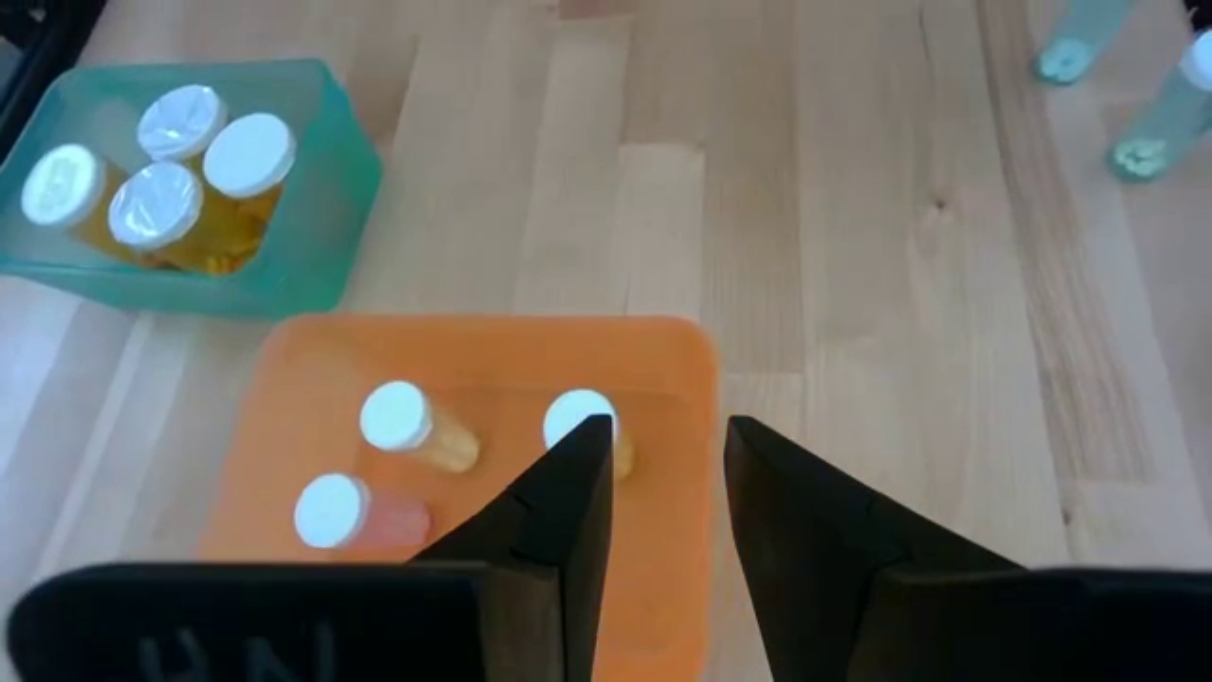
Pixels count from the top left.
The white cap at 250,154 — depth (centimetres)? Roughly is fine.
30 centimetres.
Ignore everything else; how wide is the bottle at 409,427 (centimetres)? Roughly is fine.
2 centimetres.
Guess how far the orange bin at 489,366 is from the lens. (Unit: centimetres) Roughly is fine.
28 centimetres.
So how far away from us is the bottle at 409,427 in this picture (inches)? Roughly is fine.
9 inches.
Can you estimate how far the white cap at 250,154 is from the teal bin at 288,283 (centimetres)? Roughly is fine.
7 centimetres.
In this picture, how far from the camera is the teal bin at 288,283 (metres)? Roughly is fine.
0.30 metres.
